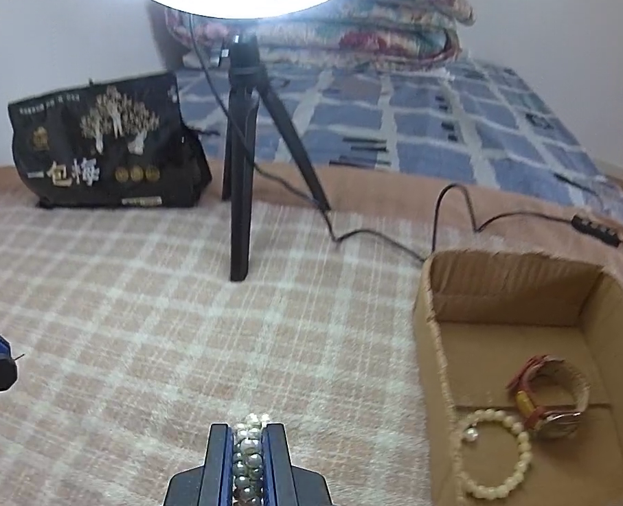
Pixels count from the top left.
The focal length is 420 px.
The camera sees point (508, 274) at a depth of 0.29 m.
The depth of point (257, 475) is 0.10 m.
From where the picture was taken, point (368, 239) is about 0.39 m away.
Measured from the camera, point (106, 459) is 0.21 m away.
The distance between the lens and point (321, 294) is 0.33 m.
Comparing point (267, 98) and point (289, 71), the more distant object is point (289, 71).
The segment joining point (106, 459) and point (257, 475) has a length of 0.17 m.
